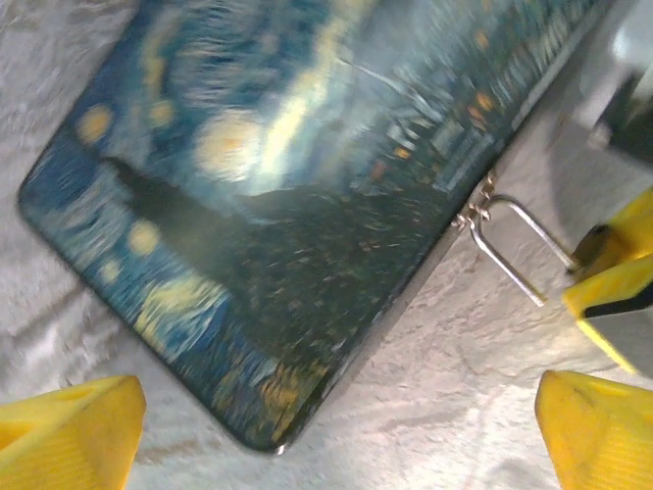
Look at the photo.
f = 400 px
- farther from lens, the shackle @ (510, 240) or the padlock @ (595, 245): The shackle.
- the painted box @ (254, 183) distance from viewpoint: 15.6 cm.
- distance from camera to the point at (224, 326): 15.0 cm.
